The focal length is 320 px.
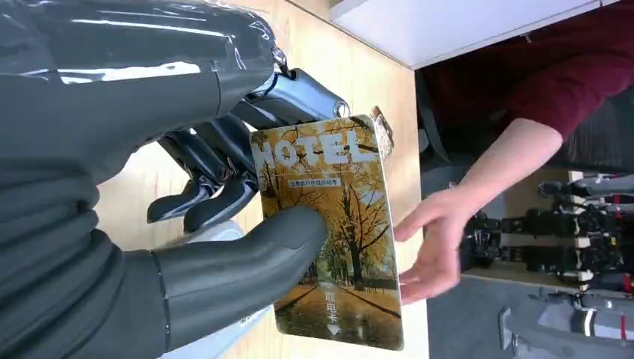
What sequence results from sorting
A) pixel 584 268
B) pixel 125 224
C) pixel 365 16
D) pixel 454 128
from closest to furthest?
pixel 125 224 < pixel 365 16 < pixel 454 128 < pixel 584 268

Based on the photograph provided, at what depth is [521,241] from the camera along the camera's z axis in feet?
5.142

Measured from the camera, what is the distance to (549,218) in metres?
1.460

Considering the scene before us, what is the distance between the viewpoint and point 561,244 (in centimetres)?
143.1

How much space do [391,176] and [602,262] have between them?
153.8 centimetres

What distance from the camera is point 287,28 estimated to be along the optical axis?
0.306 meters

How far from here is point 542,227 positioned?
1487 mm

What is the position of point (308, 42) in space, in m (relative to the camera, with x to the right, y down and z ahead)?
(-0.014, -0.141, 0.325)

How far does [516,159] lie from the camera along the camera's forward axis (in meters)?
0.386

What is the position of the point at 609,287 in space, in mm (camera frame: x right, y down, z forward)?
(1268, 470, 1398)

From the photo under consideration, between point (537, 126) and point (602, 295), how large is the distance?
150.4cm

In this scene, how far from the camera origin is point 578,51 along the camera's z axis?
0.436 metres

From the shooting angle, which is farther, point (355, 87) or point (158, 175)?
point (355, 87)

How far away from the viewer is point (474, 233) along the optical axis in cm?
173.8

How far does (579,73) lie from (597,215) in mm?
1358

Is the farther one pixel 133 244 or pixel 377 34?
pixel 377 34

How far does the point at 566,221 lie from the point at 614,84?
1.249 meters
